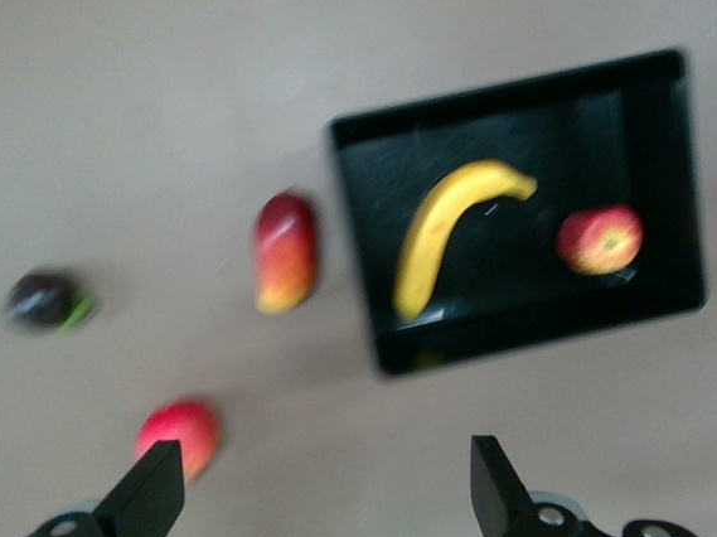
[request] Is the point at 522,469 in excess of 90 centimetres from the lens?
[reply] No
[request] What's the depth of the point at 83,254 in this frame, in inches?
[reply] It's 20.3 inches away.
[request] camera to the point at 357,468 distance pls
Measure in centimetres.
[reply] The depth is 58.2 centimetres.
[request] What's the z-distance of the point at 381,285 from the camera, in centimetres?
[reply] The camera is 54.1 centimetres from the point at 381,285.
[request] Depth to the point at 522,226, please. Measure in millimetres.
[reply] About 536 millimetres from the camera.
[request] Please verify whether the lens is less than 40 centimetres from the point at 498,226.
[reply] No
